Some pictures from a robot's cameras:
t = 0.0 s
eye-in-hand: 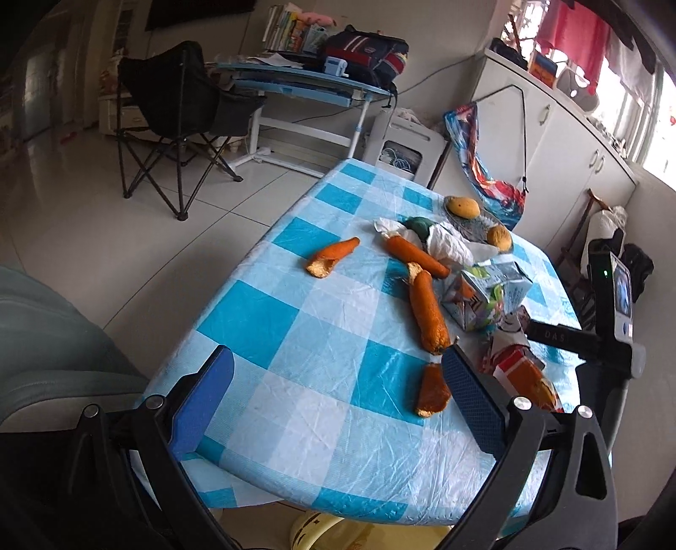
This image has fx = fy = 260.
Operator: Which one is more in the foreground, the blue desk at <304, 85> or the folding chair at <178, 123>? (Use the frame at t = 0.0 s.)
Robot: the folding chair
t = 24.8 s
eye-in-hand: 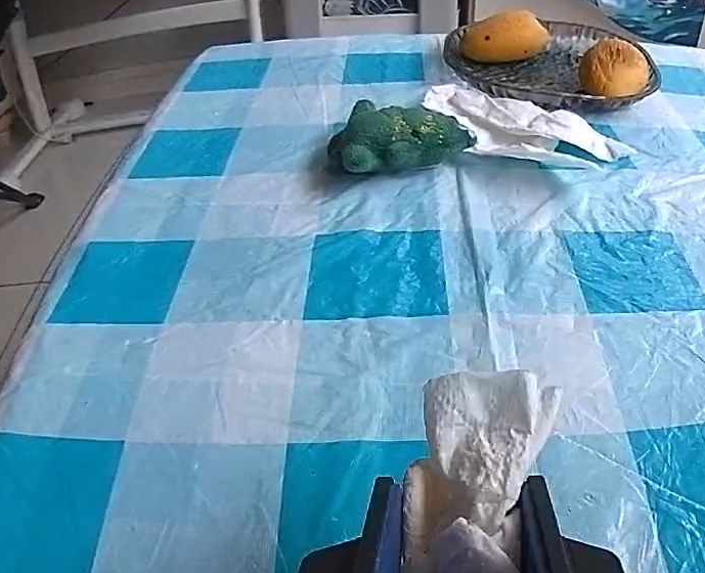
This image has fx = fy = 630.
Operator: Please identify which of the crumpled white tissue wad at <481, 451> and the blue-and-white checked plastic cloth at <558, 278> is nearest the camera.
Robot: the crumpled white tissue wad
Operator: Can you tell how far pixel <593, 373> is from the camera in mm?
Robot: 204 millimetres
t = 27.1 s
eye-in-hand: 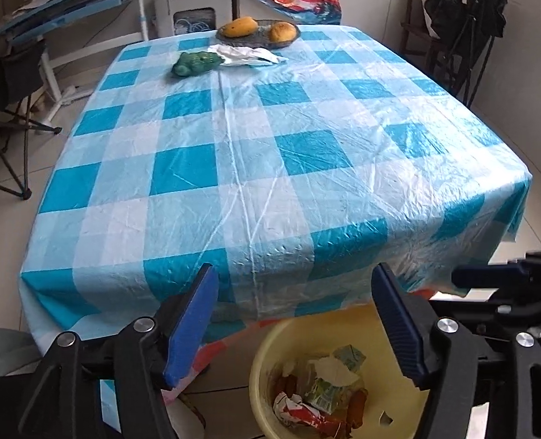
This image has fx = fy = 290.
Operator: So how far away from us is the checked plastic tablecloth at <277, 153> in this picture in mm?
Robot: 237 millimetres
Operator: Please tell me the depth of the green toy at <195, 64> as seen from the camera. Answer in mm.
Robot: 319 millimetres
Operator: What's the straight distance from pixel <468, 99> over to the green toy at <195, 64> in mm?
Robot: 1446 millimetres
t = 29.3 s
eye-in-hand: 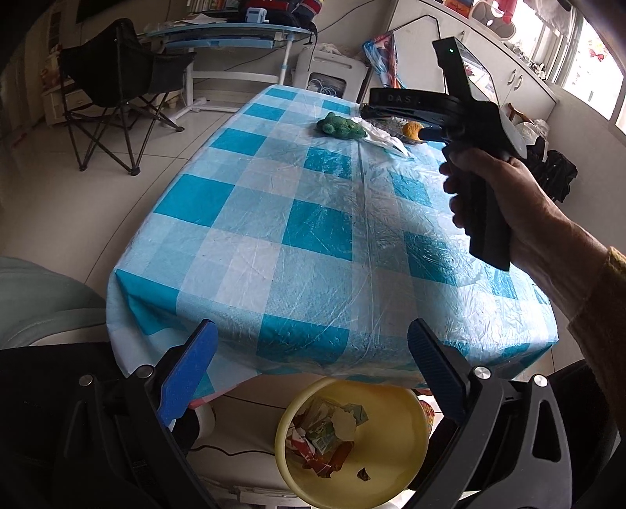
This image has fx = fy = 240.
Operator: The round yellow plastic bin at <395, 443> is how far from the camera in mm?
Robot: 323 millimetres
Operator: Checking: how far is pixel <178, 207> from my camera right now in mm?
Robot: 174 millimetres
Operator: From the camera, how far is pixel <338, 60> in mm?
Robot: 917 millimetres
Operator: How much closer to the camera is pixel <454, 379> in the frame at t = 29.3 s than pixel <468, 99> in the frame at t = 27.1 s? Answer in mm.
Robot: 1068 millimetres
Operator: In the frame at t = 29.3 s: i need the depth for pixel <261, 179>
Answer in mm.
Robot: 219 millimetres
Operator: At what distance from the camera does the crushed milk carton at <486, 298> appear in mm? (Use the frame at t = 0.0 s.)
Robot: 199 millimetres
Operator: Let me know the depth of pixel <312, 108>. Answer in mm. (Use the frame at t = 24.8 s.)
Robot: 381 millimetres
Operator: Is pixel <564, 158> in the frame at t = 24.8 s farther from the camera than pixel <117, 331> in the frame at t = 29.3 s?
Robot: yes
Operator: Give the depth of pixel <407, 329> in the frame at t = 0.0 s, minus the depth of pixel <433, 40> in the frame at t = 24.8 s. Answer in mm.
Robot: -254 millimetres
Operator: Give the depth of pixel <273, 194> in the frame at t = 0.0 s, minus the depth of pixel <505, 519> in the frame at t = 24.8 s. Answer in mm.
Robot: 1054 millimetres
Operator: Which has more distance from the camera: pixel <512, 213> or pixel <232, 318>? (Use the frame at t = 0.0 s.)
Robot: pixel <512, 213>
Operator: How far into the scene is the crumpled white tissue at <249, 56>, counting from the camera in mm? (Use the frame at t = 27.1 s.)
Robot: 356 millimetres
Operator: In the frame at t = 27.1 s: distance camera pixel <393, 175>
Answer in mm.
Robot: 218 millimetres
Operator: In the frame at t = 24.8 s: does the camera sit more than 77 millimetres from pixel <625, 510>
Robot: yes
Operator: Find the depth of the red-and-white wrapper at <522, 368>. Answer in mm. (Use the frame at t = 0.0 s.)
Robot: 161 millimetres
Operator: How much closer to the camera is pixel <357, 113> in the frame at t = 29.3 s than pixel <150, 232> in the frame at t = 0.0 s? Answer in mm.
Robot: 378 millimetres
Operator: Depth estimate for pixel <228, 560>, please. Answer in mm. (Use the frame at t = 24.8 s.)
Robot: 161 millimetres
